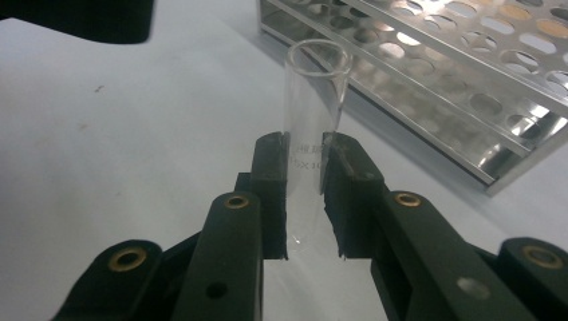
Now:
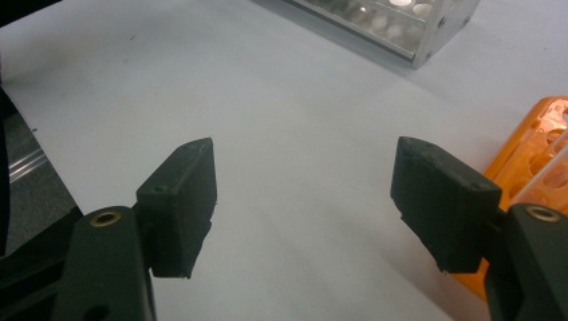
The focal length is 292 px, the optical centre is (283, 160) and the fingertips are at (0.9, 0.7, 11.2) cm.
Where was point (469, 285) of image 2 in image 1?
out of view
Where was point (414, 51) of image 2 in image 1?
[497, 176]
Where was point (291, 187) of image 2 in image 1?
out of view
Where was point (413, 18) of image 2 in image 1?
[518, 145]
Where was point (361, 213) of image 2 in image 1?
out of view
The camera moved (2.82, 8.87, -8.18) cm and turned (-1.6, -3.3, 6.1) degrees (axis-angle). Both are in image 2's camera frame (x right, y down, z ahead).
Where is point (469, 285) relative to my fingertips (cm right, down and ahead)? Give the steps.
Match in image 1: out of view, so can't triangulate
Estimated depth ≈ 13.7 cm
Right of the camera ≈ 8.8 cm
Down from the camera ≈ 6.0 cm
Offset = (right, down, depth) - fingertips = (8.8, 6.0, 13.7) - (0.9, 0.7, 11.2) = (7.9, 5.3, 2.5) cm
Between the fingers? no
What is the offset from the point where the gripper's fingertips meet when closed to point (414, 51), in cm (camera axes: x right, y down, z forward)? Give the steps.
Match in image 1: (497, 176)
Lens distortion: small
Without the rotation = (497, 176) rotated by (1.6, 3.3, -6.1) degrees = (524, 144)
Disparity in x = 524 - 414 = 110 px
Pixels from centre = 524 - 283 = 241 px
Depth = (focal length * move right - pixels from centre * move ahead) / disparity = (292 * 2.82 - 241 * (-8.18)) / 110 = (823.44 - (-1971.38)) / 110 = 2794.82 / 110 = 25.4 cm
Right of the camera ≈ 11.5 cm
Down from the camera ≈ -9.6 cm
Offset = (right, down, depth) - fingertips = (11.5, -9.6, 25.4) - (0.9, 0.7, 11.2) = (10.6, -10.3, 14.2) cm
Between the fingers? no
